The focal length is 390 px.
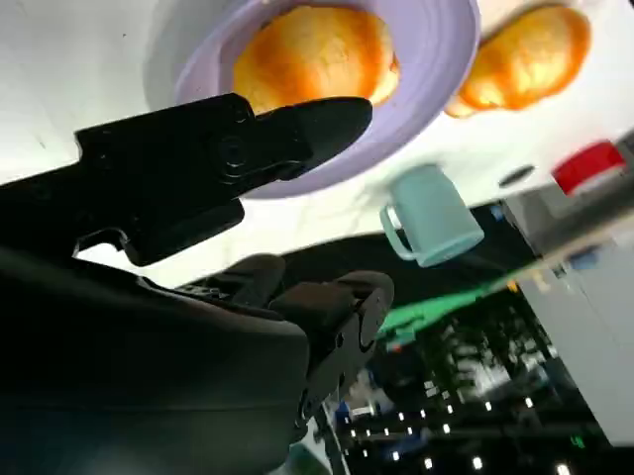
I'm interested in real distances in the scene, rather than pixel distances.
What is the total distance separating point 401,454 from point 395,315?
368.3 centimetres

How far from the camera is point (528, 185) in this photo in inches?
26.35

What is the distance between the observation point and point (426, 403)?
387.9cm

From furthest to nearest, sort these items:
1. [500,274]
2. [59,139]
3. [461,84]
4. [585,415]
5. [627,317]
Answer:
[585,415] > [627,317] > [500,274] > [461,84] > [59,139]

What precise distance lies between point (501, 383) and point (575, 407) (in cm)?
57.8

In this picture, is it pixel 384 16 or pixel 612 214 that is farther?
pixel 612 214

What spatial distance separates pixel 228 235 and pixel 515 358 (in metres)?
3.80

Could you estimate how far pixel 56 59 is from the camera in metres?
0.17

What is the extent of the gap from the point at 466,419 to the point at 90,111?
4.23 meters

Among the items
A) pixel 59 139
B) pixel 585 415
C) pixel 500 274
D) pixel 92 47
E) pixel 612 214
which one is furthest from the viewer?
pixel 585 415

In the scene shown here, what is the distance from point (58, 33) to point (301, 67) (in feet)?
0.34

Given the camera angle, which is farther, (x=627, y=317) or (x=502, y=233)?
(x=627, y=317)

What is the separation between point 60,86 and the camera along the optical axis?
184 mm

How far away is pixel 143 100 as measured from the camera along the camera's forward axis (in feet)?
0.69

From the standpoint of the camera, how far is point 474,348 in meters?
3.70

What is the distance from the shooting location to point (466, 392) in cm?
371.6

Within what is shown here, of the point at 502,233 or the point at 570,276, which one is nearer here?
the point at 502,233

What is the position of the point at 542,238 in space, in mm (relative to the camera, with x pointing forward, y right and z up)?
(1891, 1103, 11)

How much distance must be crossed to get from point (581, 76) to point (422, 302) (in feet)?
1.97

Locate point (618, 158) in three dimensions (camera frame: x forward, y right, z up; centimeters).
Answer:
(58.0, 45.5, 12.5)

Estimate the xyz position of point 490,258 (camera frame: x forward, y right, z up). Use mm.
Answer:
(999, 448, -45)

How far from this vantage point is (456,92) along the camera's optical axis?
0.27 meters

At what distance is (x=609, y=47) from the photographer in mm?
353
